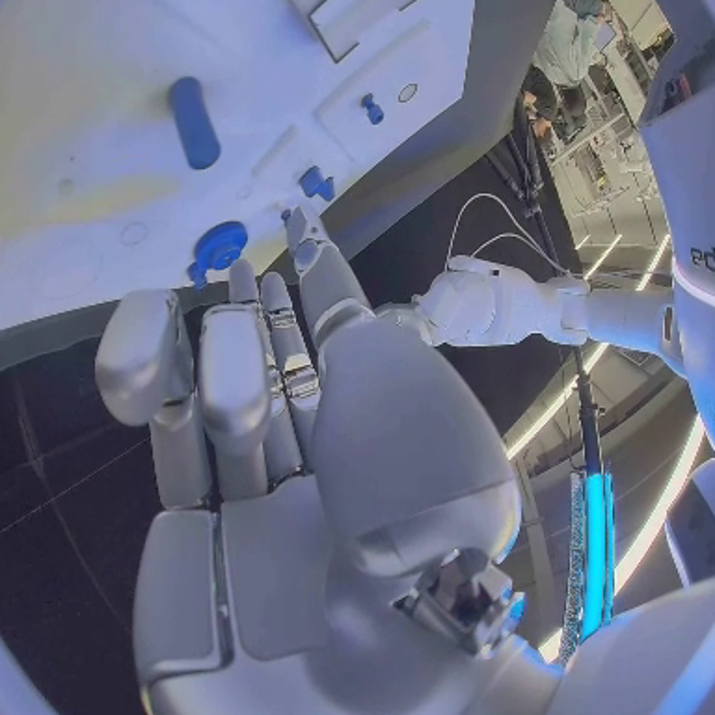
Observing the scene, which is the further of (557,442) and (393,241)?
(557,442)

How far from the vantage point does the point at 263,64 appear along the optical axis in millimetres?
95

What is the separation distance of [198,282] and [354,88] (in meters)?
0.220

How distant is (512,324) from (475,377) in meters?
0.797

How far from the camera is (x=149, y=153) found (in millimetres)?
93

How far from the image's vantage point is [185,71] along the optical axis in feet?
0.229

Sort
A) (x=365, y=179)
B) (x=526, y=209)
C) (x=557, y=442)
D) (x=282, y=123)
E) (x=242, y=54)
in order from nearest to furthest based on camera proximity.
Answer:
1. (x=242, y=54)
2. (x=282, y=123)
3. (x=365, y=179)
4. (x=526, y=209)
5. (x=557, y=442)

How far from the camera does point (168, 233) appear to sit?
166 mm

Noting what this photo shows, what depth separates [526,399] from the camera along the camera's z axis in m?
1.151

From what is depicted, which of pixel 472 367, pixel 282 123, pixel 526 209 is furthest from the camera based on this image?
pixel 472 367

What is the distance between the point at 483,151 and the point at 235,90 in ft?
2.248

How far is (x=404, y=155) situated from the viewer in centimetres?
32.8

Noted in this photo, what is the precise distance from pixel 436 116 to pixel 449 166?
28.1 cm

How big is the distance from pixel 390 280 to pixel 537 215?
1.625 feet

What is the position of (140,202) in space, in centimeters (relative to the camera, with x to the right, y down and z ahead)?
(-14.6, -7.9, 11.6)

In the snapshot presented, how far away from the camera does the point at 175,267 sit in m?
0.216

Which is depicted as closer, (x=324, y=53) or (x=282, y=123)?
(x=324, y=53)

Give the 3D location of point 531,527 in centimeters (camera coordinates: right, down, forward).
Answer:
(179.5, 146.9, 208.0)

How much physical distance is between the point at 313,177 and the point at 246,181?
0.068 metres

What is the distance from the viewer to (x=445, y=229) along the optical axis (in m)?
0.691

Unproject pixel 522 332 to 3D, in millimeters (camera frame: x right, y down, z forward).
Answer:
(283, -28, 378)

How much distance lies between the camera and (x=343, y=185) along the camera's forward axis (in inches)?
11.78
